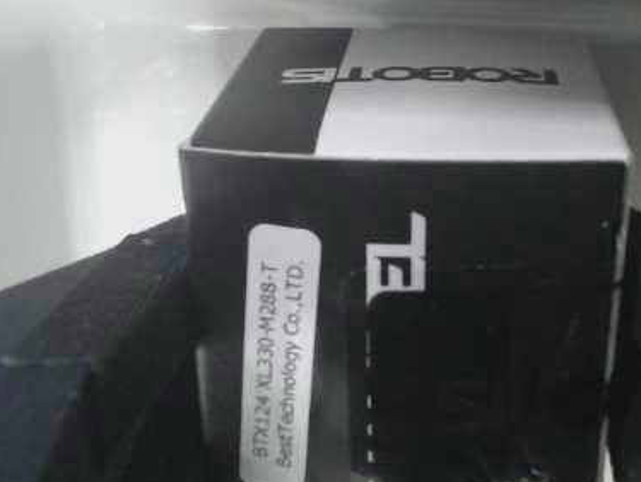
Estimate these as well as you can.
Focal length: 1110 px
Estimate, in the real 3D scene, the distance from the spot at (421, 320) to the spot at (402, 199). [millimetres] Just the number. 15
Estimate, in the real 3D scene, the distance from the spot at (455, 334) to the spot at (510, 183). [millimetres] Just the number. 19
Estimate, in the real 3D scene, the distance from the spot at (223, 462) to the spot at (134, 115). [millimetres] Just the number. 71
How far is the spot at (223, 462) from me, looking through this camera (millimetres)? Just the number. 137
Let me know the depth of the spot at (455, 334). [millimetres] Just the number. 124
